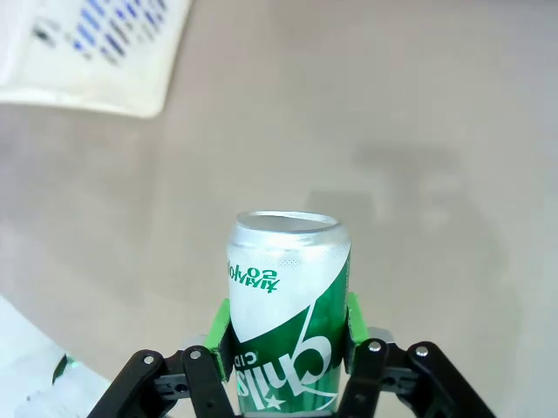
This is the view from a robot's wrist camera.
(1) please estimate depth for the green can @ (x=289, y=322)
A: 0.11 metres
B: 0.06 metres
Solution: A
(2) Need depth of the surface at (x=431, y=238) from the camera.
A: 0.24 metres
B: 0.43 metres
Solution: A
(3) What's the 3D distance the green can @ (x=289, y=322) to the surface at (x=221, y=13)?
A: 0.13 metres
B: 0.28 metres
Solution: B
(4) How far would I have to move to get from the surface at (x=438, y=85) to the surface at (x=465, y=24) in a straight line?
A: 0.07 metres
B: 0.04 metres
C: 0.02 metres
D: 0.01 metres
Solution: A
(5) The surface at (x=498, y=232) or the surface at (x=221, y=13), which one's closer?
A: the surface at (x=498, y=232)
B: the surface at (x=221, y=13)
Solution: A
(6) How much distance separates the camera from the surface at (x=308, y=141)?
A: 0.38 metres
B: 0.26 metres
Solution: B
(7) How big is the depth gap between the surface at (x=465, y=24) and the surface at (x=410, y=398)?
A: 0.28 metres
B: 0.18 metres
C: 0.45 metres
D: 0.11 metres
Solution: D
